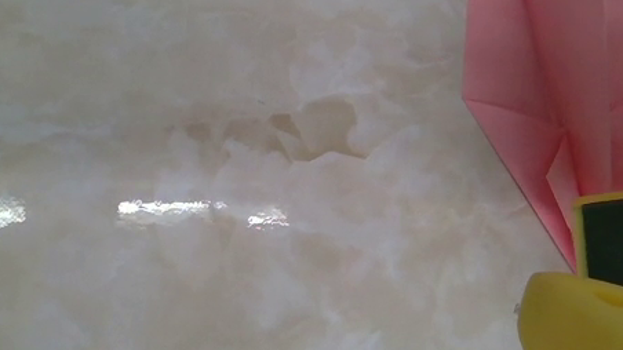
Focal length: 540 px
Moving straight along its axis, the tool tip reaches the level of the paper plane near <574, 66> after 17.4 centimeters.
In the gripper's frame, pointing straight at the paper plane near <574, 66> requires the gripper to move down.
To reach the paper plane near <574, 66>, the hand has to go right.
